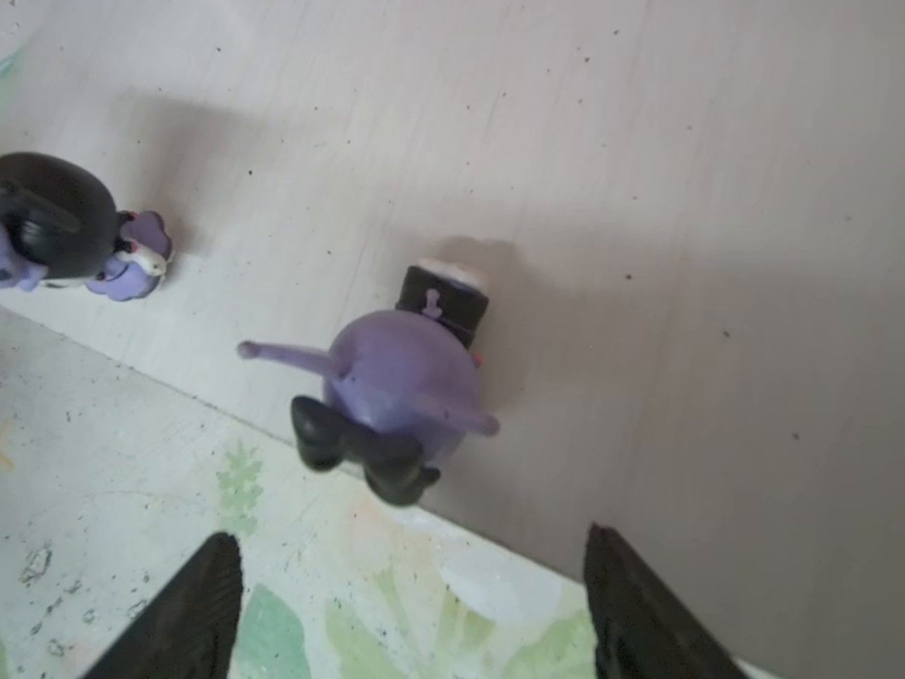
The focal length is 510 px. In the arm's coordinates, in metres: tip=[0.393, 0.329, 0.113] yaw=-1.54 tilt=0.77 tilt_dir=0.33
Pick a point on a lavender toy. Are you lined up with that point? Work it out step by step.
Lavender toy: at (398, 414)
Spot straight below the gripper: (447, 520)
Gap right in the picture ≈ -0.001 m
Gap up in the picture ≈ 0.024 m
Picture right, in the arm's axes = (cos(yaw), sin(yaw)) = (cos(-1.54), sin(-1.54)) = (0.031, -1.000)
Picture up, in the arm's axes = (-sin(yaw), cos(yaw)) = (1.000, 0.031)
Move = gap right * picture right + gap up * picture up = -0.001 * (0.031, -1.000) + 0.024 * (1.000, 0.031) = (0.024, 0.002) m
Goal = tip + move = (0.393, 0.329) + (0.024, 0.002) = (0.417, 0.331) m
Length of the move = sqrt(0.024^2 + 0.002^2) = 0.024 m
Lined up (within 0.02 m)? 0.024 >= 0.02, so no
